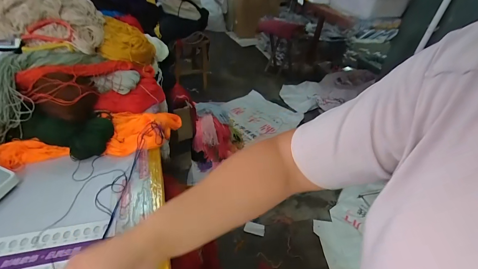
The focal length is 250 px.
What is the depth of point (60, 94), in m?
0.457
